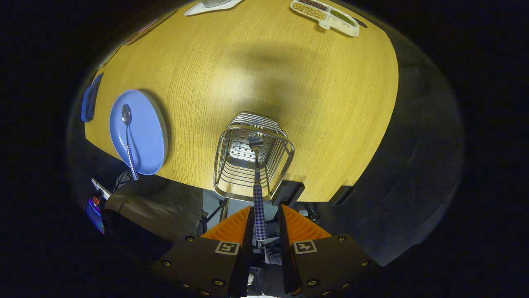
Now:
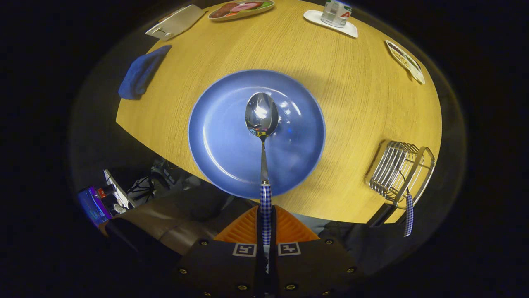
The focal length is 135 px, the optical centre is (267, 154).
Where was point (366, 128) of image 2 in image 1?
[214, 104]
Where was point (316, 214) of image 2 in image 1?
[202, 185]
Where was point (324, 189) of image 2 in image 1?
[194, 164]
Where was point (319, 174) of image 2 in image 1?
[184, 153]
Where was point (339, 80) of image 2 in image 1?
[184, 65]
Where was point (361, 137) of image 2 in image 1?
[209, 114]
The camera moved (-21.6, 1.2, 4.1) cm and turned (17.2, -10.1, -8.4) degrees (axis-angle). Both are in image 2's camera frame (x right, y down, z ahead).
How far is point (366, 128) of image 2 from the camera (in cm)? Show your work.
In image 1: (214, 104)
Lens distortion: too large to triangulate
Depth ≈ 19.0 cm
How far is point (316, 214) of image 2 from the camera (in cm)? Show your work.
In image 1: (202, 185)
Lens distortion: too large to triangulate
Depth ≈ 23.2 cm
